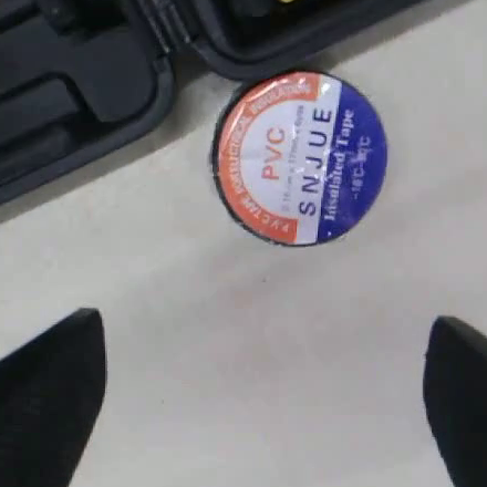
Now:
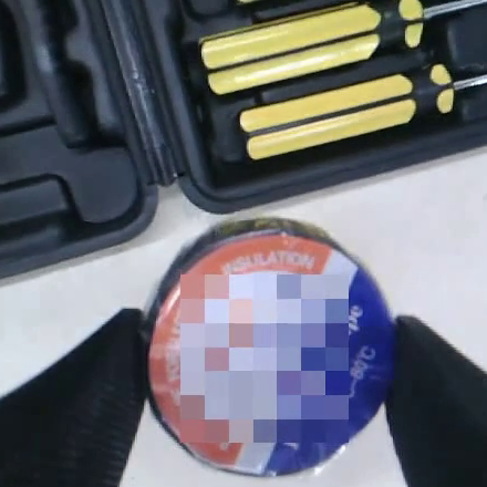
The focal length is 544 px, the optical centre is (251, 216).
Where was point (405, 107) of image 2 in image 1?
out of view
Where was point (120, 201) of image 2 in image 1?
[136, 92]
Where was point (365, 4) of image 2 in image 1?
out of view
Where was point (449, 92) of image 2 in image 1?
out of view
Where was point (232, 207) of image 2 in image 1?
[264, 68]
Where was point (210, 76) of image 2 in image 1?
out of view
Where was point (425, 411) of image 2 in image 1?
on the gripper
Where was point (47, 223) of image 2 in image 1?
[58, 128]
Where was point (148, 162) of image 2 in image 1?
[153, 29]
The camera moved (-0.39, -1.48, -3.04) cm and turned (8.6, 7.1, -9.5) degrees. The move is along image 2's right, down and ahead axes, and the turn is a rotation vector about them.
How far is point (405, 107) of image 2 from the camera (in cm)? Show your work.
Same point in image 1: out of view, so can't triangulate
Depth ~ 19.2 cm
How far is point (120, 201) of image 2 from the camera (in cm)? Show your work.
Same point in image 1: (136, 92)
Lens distortion: small
Without the rotation = (136, 92) rotated by (-8.6, -7.1, 9.5) degrees = (83, 150)
Disparity in y = 150 - 201 = -51 px
Pixels from centre = 150 - 216 = -66 px
Depth = (focal length * move down - pixels from centre * move ahead) / disparity = (544 * (-1.48) - (-66) * (-3.04)) / (-51) = (-805.12 - 200.64) / (-51) = -1005.76 / (-51) = 19.7 cm
